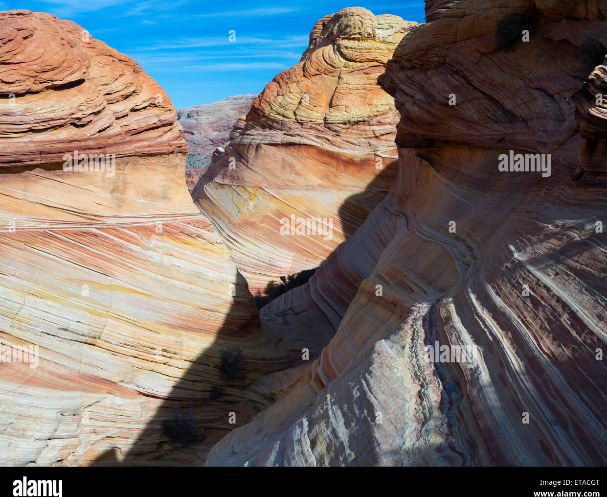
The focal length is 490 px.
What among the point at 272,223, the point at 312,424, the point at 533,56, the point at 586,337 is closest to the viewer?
the point at 586,337

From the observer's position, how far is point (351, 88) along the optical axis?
724 inches

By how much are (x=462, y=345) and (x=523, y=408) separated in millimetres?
1035

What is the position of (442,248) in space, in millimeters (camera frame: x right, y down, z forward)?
(2024, 0, 7157)

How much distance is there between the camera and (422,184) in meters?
10.5

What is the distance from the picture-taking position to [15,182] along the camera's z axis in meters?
8.00

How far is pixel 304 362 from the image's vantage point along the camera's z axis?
10.3m

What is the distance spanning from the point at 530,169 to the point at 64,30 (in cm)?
818

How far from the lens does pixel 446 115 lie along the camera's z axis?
895cm

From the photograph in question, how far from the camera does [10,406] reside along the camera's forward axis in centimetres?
712

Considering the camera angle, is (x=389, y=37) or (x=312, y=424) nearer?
(x=312, y=424)

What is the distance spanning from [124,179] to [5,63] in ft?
8.24

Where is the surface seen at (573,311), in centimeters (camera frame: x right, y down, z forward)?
(220, 51, 401)

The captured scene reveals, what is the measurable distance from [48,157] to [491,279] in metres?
7.02

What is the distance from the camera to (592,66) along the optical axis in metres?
6.92

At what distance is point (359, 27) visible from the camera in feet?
61.2

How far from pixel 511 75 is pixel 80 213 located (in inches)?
296

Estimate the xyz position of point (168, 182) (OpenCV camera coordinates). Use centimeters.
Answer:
(-267, -131, 979)

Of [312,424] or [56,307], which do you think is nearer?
[312,424]

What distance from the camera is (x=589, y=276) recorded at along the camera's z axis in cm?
419

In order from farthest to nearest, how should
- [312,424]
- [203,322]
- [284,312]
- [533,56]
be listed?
[284,312]
[203,322]
[533,56]
[312,424]

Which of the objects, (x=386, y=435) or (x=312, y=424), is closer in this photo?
(x=386, y=435)

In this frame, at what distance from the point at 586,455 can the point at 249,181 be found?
16.0 meters
